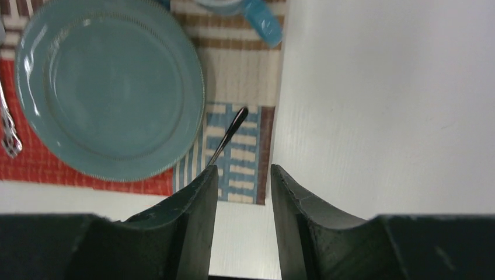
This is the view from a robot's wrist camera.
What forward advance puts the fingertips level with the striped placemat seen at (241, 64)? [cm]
17.3 centimetres

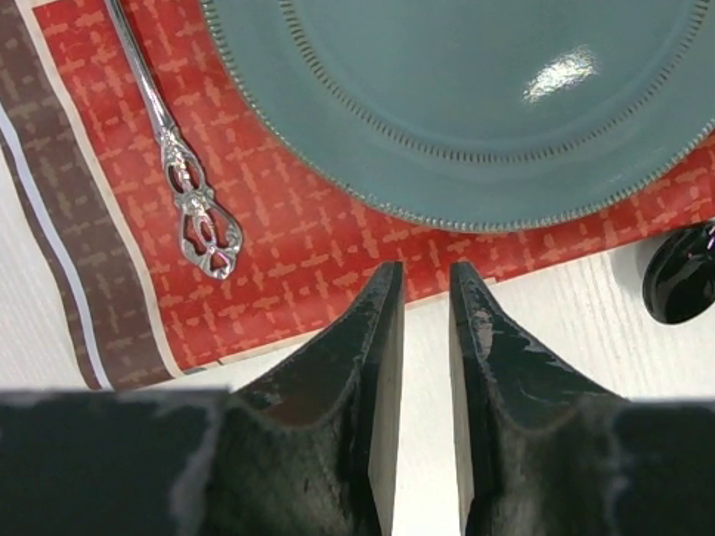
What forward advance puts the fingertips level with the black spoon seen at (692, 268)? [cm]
6.6 centimetres

